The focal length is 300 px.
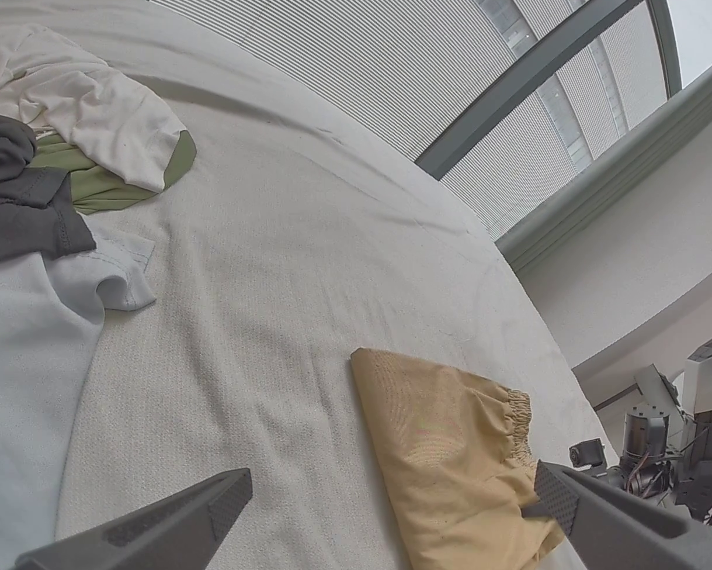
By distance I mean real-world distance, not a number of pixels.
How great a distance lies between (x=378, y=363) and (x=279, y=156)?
35.6 cm

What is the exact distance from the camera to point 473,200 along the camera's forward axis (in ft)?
5.166

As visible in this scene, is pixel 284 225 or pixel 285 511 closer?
pixel 285 511

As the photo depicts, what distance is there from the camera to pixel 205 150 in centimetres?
34.7

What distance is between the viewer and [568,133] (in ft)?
4.301

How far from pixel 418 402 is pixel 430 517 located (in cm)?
10.2

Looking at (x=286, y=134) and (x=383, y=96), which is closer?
(x=286, y=134)

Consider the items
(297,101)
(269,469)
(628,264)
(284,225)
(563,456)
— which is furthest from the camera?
(628,264)

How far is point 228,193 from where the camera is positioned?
1.064ft

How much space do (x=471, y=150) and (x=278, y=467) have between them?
1.532 metres

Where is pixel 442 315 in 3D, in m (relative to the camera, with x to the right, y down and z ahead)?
(0.137, 0.048, 0.466)

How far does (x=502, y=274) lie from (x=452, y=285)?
560 mm

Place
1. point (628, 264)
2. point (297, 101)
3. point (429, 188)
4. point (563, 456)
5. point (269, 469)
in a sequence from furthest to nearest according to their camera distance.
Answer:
1. point (628, 264)
2. point (429, 188)
3. point (297, 101)
4. point (563, 456)
5. point (269, 469)

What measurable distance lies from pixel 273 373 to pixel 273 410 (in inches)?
1.18

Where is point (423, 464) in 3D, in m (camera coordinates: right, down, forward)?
(0.051, 0.139, 0.207)

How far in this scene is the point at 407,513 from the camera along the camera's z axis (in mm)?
185

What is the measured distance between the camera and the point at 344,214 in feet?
1.534

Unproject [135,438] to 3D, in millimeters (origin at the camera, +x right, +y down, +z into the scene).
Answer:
(-127, 81, 137)

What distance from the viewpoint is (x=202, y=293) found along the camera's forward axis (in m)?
0.229

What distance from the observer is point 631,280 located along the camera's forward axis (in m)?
1.421

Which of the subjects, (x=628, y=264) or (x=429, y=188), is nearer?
(x=429, y=188)

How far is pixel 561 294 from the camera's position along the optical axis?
1.737 metres

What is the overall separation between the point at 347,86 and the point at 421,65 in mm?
325
